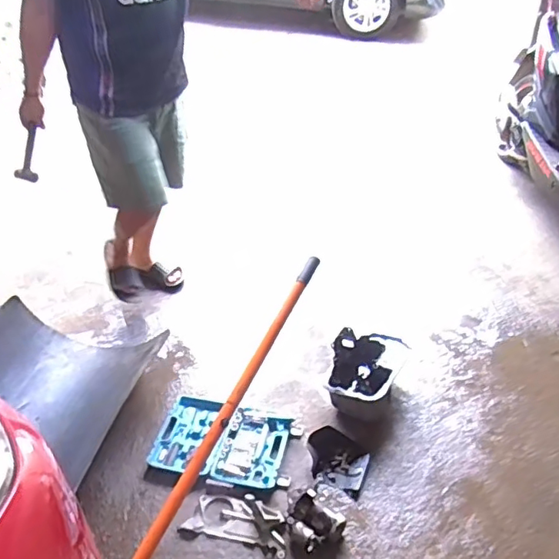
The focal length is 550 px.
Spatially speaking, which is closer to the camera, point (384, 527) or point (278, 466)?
point (384, 527)

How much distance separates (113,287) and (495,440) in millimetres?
1506

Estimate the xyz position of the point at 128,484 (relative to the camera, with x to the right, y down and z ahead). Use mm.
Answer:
(-441, 600, 1620)

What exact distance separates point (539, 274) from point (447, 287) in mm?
467

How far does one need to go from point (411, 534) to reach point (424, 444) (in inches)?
12.48

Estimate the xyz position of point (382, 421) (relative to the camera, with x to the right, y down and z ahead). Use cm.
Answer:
(32.7, 45.2, 174.3)

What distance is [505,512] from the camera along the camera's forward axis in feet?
4.993

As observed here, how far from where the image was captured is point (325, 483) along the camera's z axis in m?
1.590

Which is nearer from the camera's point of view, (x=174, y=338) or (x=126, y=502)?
(x=126, y=502)

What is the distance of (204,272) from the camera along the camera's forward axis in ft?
7.917

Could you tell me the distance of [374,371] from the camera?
1871 mm

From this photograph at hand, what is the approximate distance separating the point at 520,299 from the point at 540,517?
0.993 meters

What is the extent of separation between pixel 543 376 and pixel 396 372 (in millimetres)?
583

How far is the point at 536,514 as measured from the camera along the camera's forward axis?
151.3cm

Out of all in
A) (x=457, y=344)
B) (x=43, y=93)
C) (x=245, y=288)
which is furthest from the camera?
(x=245, y=288)

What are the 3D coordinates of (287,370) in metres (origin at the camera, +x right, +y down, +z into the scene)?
(0.031, 0.328, 1.988)

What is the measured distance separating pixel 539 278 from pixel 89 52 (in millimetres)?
1998

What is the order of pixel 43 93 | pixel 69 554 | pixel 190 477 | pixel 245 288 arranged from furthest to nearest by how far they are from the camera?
pixel 245 288
pixel 43 93
pixel 190 477
pixel 69 554

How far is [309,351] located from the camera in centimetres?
201.8

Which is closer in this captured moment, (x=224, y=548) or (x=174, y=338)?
(x=224, y=548)

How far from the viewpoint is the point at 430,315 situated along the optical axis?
2.117m

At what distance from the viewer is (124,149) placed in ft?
5.735

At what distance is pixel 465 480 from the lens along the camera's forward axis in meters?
1.615
